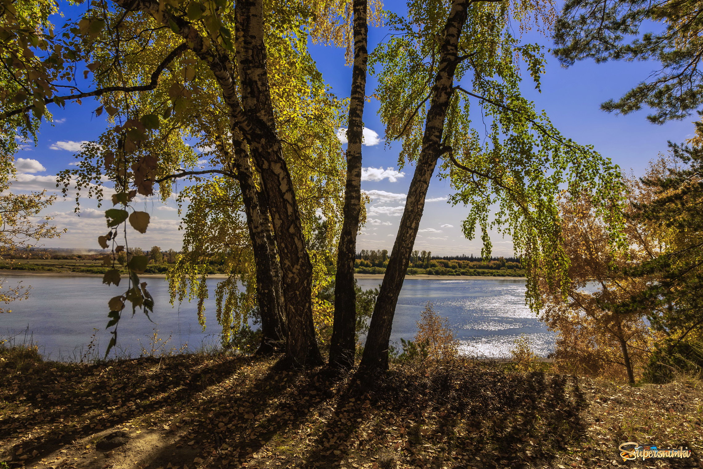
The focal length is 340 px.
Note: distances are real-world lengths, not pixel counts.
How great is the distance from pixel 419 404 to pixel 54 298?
31912 mm

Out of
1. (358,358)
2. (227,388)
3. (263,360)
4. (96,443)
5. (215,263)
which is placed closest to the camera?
(96,443)

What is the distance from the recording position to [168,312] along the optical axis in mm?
25203

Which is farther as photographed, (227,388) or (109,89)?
(227,388)

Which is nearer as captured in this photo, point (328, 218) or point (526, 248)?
point (526, 248)

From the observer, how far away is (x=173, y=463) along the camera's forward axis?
117 inches

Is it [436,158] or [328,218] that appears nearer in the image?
[436,158]

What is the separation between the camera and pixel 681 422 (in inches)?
165

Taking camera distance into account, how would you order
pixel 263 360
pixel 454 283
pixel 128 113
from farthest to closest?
pixel 454 283
pixel 263 360
pixel 128 113

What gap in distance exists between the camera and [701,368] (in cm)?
690

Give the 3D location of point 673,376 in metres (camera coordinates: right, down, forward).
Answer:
(7.21, 3.18, 7.64)

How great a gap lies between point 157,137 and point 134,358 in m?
4.02

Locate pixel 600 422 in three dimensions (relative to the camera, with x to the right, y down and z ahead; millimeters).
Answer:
(3015, 2276, 4133)

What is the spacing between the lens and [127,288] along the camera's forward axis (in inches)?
35.3

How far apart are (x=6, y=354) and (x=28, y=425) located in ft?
9.86

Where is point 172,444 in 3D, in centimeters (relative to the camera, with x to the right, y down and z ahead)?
(-170, 199, 323)

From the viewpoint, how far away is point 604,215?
4832mm

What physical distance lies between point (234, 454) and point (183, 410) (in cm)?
113

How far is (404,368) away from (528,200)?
3281mm

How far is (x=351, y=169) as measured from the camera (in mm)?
5332

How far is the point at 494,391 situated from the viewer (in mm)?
4734

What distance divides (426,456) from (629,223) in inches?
472

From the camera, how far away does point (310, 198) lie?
294 inches
